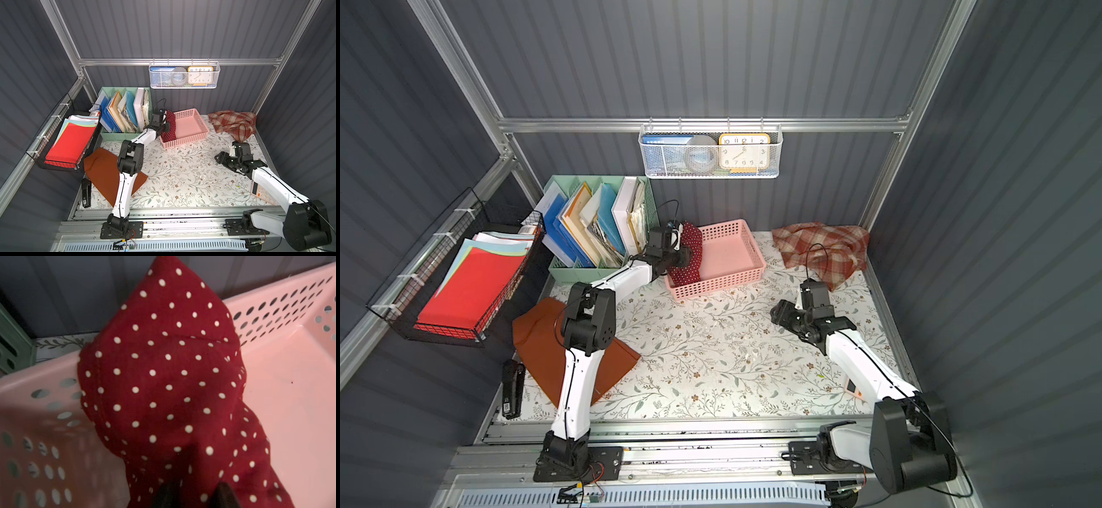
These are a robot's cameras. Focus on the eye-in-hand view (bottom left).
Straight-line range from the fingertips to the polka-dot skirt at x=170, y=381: 0.05 meters.
